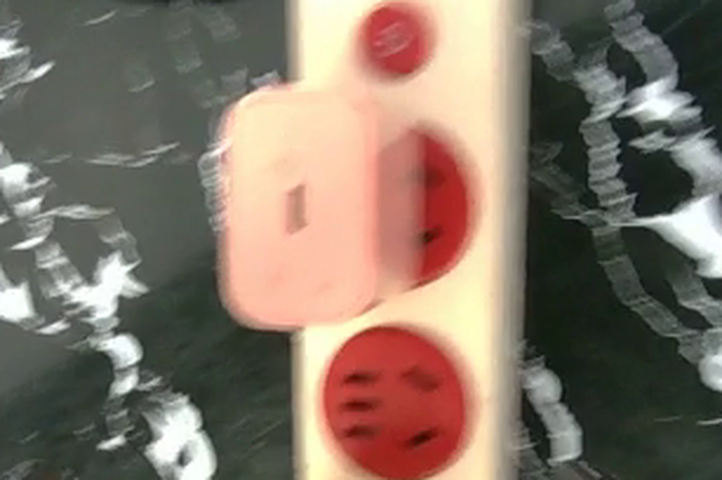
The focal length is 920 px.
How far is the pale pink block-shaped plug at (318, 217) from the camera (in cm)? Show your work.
Physical size ≈ 4.1 cm
Edges: (318, 90), (318, 323)
Size in pixels = 323 − 90 = 233 px
Distance from the camera = focal length × physical size / size in pixels = 920 × 4.1 / 233 = 16.2 cm
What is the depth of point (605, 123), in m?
0.21
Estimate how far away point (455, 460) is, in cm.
21.0
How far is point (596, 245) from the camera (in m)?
0.22
